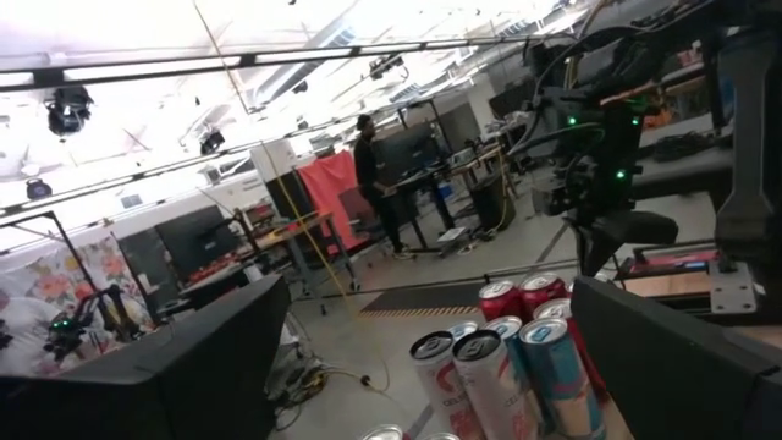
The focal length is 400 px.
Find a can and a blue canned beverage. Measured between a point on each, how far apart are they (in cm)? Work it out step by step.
Can: at (508, 422), depth ~ 39.4 cm
Blue canned beverage: at (508, 335), depth ~ 44.6 cm
Difference across the image ~ 7.4 cm
Depth difference = 44.6 - 39.4 = 5.2 cm
Straight-line distance = sqrt(difference across the image**2 + depth difference**2) = sqrt(7.4**2 + 5.2**2) = 9.0 cm
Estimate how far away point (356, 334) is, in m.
3.43
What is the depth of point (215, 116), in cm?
521.3
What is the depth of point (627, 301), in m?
0.09
